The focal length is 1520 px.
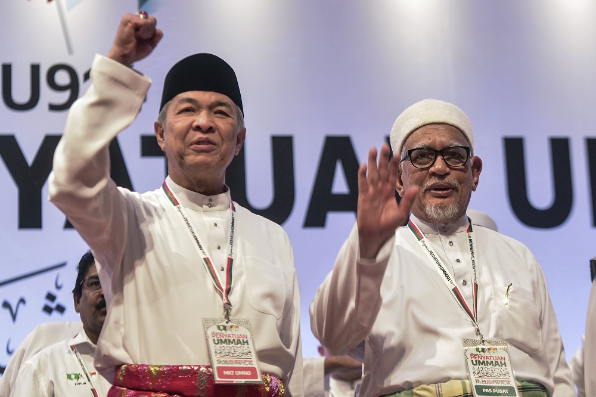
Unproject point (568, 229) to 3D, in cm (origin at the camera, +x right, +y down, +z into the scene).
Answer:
(183, 21, 1030)

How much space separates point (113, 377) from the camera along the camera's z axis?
5.09 meters

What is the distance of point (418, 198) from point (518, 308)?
760 millimetres

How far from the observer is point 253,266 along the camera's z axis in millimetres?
5477

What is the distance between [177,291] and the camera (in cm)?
513

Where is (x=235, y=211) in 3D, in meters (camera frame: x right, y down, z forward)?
(-0.25, 0.05, 5.95)

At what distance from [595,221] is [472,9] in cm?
171

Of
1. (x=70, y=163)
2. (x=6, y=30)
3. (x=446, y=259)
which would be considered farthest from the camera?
(x=6, y=30)

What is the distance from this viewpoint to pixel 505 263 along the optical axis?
248 inches

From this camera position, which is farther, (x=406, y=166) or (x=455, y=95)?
(x=455, y=95)

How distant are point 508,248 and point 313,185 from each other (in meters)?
3.56

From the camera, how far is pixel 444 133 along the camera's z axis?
6.41 metres

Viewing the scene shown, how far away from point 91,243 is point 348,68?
5546 mm

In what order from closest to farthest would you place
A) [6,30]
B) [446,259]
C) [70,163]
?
[70,163] → [446,259] → [6,30]

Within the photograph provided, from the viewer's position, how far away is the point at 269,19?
10.2 m

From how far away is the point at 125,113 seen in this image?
4645 millimetres

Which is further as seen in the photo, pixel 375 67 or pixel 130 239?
pixel 375 67

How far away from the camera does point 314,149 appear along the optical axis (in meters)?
9.95

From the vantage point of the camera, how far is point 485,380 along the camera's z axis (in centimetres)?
537

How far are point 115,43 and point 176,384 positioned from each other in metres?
1.09

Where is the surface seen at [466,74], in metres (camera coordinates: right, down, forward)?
(1.16, -0.85, 10.42)

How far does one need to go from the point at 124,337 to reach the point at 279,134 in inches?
197

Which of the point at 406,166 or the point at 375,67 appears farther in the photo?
the point at 375,67
